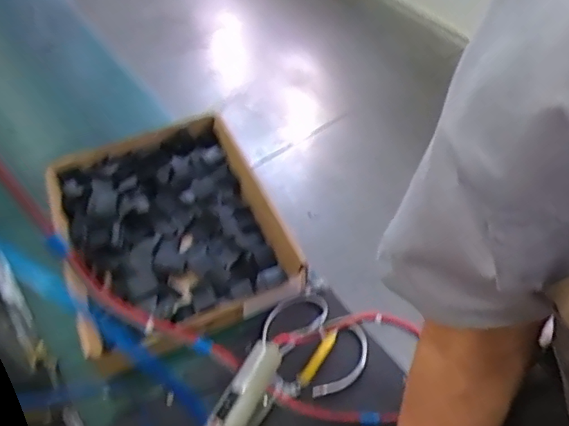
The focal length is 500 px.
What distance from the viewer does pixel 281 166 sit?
192.3 cm

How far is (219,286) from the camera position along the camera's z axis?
0.59 metres

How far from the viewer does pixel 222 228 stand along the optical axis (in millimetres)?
649

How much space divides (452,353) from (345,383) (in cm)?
19.9

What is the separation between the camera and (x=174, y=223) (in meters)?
0.66

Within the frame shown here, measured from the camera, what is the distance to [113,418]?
1.701ft

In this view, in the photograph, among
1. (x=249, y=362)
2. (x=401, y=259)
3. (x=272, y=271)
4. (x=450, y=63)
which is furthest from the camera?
(x=450, y=63)

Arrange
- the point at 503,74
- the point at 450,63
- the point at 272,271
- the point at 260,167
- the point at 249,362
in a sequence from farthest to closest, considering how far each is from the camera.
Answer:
1. the point at 450,63
2. the point at 260,167
3. the point at 272,271
4. the point at 249,362
5. the point at 503,74

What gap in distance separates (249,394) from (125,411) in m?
0.14

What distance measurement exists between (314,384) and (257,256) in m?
0.17

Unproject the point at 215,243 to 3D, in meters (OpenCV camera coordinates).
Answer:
(-0.087, 0.039, 0.632)

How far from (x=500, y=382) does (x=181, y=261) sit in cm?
38.9

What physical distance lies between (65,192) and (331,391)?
0.44 metres

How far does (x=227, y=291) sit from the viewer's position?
1.923 feet

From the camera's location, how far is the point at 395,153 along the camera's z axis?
2111mm

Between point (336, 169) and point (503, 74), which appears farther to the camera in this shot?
point (336, 169)

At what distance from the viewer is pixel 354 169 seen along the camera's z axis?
2.02 meters

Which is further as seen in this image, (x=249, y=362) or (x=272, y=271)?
(x=272, y=271)

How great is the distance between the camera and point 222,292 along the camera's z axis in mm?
587

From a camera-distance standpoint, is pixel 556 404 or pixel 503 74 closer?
pixel 503 74

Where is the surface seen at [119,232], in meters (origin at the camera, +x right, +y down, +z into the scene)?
(-0.210, 0.025, 0.638)

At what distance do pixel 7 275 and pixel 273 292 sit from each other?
13.38 inches

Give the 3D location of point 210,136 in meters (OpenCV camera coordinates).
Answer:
(-0.111, -0.114, 0.749)
